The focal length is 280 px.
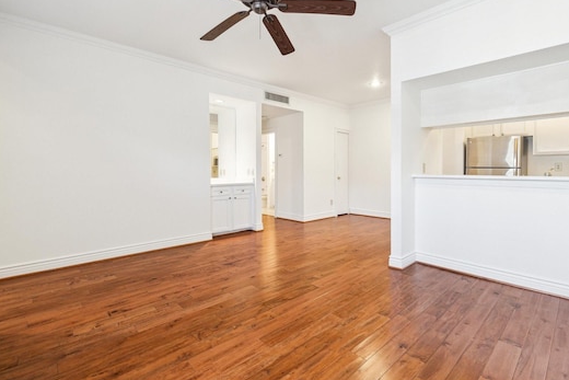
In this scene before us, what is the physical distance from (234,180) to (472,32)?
179 inches

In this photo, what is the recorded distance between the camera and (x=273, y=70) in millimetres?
4695

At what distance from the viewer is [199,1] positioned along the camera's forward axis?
2.82 meters

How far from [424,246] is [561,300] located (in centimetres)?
130

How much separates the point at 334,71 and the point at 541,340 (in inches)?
166

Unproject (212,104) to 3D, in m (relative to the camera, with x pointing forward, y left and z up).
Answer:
(5.56, 1.35, 1.65)

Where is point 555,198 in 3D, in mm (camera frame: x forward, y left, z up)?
(2405, -2482, -80)

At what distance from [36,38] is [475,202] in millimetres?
5212

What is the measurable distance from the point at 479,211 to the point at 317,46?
2.82 metres

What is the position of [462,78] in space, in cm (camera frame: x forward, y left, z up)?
(295, -197, 123)

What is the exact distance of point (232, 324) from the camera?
2206mm

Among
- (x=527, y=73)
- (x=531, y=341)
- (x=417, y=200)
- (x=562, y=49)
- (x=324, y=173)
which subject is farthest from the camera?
(x=324, y=173)

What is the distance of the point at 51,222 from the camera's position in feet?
11.7

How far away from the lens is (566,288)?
7.76 ft

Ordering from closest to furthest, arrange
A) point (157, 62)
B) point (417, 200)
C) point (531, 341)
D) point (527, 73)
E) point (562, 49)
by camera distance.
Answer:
1. point (531, 341)
2. point (562, 49)
3. point (527, 73)
4. point (417, 200)
5. point (157, 62)

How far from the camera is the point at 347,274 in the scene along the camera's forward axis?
313cm

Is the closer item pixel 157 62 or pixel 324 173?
pixel 157 62

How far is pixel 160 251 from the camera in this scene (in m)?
4.27

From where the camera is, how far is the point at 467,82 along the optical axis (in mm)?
3047

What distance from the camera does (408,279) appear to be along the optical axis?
9.56 feet

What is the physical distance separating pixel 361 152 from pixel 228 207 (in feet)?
12.0

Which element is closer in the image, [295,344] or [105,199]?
[295,344]

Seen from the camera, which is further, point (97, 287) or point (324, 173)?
point (324, 173)
